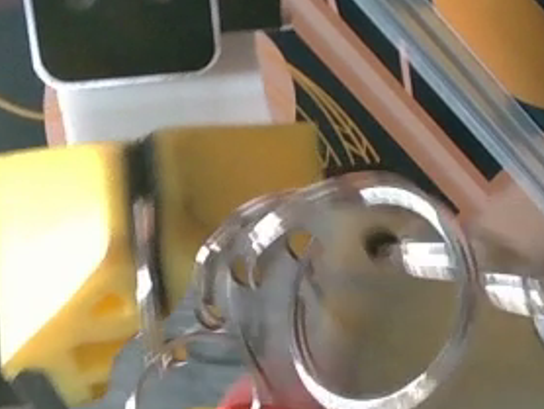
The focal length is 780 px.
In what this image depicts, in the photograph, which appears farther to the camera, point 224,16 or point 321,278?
point 224,16

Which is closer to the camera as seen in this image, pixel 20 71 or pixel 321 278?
pixel 321 278

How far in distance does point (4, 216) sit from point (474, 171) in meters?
0.778

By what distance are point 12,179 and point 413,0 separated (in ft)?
2.435

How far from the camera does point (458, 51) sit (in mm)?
810

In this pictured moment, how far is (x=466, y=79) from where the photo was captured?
818mm

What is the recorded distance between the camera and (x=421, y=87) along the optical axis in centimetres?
83.5

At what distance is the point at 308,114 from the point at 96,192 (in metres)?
0.725

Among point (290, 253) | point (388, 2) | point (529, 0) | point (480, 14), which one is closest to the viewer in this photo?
point (290, 253)

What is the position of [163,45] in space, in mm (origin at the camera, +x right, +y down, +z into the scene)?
(-25, -36, 179)

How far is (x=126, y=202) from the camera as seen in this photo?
0.096 meters

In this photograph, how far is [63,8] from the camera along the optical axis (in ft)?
0.574

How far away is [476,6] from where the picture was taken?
2.420ft

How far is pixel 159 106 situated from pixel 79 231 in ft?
0.284

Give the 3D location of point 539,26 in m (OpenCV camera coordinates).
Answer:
(0.228, -0.151, 0.681)

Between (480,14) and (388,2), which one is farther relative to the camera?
(388,2)

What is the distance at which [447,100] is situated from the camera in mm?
838

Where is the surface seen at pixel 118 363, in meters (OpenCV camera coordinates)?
(-0.023, 0.024, 0.114)

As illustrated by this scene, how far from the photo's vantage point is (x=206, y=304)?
101 mm

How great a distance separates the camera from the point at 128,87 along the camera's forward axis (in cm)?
18.0

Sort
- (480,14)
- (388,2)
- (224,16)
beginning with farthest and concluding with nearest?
1. (388,2)
2. (480,14)
3. (224,16)

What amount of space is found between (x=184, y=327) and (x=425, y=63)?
0.755 m
